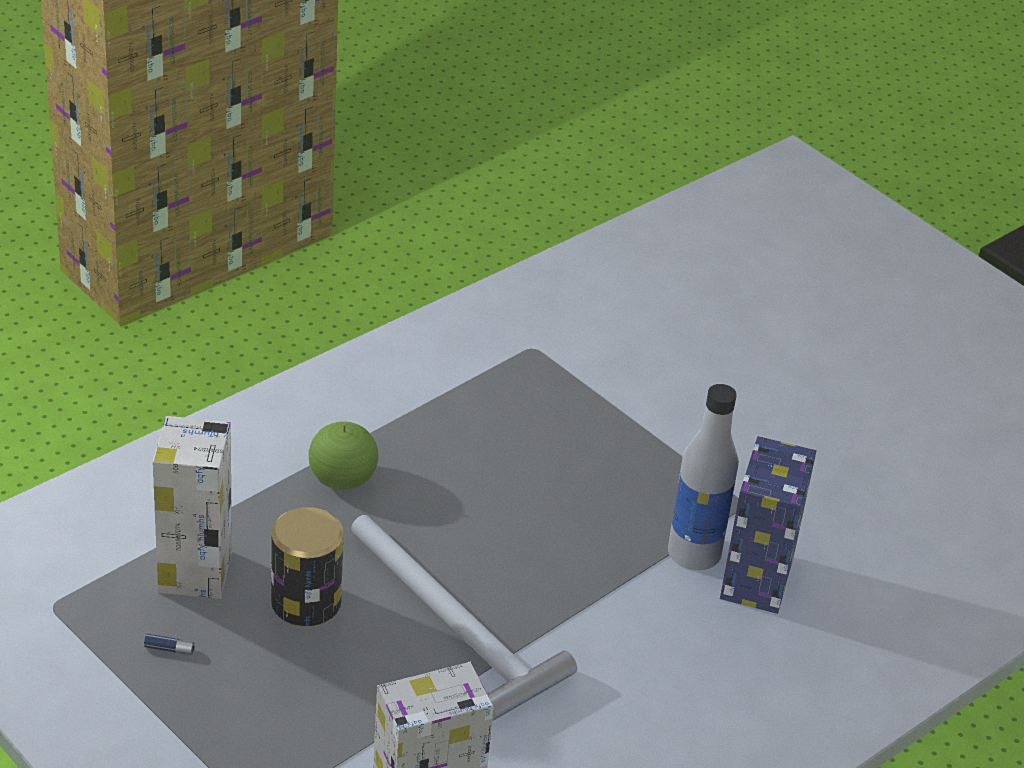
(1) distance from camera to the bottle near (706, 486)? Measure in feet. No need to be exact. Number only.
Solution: 8
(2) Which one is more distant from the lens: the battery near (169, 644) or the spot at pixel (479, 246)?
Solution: spot at pixel (479, 246)
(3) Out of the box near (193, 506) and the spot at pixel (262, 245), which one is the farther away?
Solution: spot at pixel (262, 245)
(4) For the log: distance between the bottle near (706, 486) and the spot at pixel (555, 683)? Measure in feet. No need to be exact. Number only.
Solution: 1
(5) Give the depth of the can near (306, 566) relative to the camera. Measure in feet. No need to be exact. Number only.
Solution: 8
